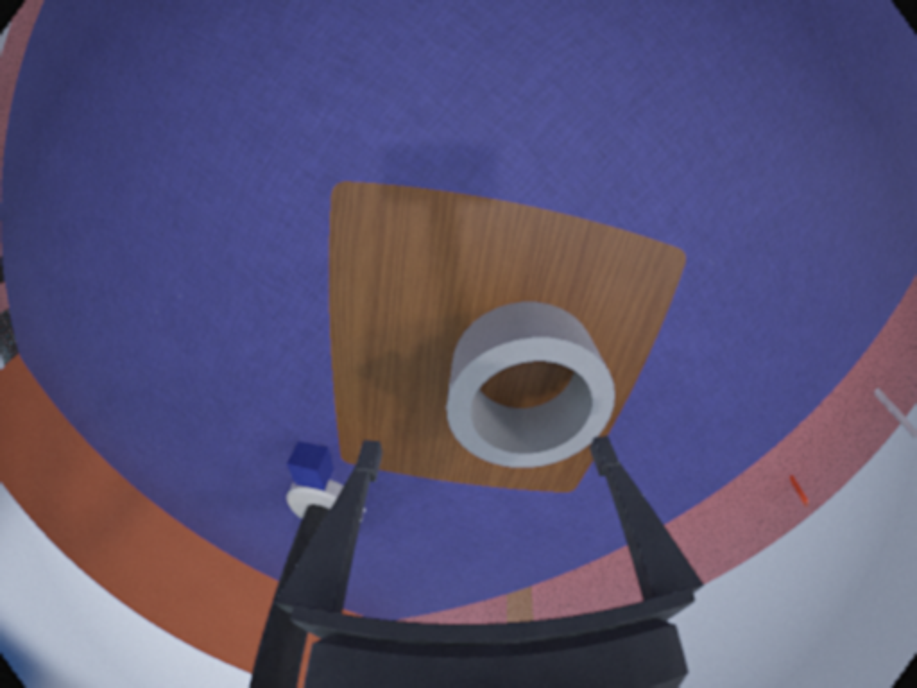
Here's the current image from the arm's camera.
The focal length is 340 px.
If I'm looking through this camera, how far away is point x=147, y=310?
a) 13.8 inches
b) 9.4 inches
b
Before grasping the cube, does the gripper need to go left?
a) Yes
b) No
a
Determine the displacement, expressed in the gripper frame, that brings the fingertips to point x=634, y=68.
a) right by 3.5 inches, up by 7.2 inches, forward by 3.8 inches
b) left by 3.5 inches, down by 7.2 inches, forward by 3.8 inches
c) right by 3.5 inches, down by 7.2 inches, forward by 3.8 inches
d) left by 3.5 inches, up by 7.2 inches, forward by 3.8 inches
a
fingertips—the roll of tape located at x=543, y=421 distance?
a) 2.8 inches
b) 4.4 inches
b
